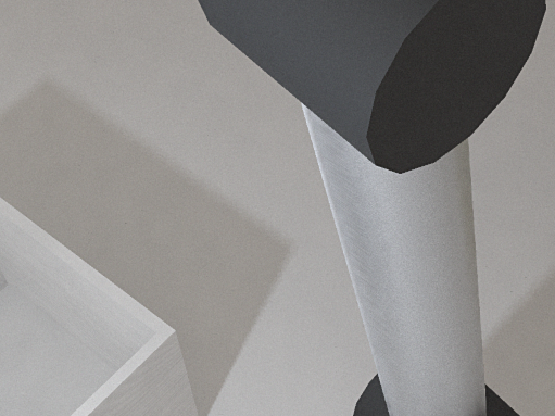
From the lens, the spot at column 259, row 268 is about 1.095 m away.
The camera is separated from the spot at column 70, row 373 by 1.035 m.
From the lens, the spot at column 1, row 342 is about 1.060 m away.
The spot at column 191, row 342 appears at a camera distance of 1.050 m.
